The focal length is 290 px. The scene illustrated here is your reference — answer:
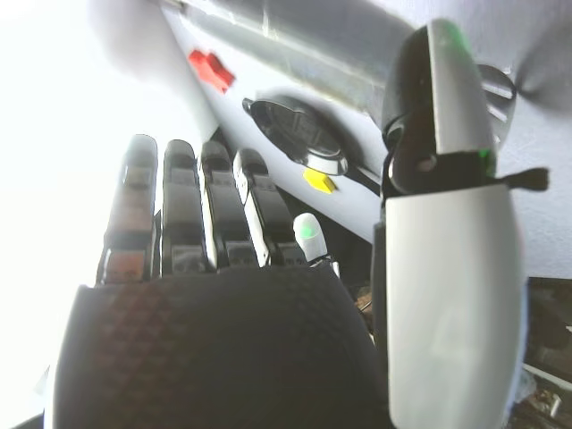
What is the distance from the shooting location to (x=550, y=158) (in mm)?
196

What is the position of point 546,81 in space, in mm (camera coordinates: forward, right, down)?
(151, 148, -85)

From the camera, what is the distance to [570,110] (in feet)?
0.515

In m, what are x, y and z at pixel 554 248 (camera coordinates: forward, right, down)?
(0.288, 0.285, 0.019)

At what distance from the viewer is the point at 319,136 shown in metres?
0.370

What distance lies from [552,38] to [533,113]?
5.4cm

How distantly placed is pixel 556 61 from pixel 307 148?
304 millimetres

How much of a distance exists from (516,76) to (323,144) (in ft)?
0.787

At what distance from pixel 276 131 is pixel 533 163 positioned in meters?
0.316

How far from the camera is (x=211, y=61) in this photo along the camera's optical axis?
0.372m

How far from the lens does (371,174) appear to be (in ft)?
1.308

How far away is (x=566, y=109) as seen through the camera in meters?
0.158

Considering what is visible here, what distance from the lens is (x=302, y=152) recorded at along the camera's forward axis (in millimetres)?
433

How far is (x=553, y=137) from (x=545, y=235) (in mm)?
148

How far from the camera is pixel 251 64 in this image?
1.110 ft

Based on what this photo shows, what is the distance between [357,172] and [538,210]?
212 millimetres

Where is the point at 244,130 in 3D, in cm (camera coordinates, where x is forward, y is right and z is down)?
(56.3, -8.5, -19.9)

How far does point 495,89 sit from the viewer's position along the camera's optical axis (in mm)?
172
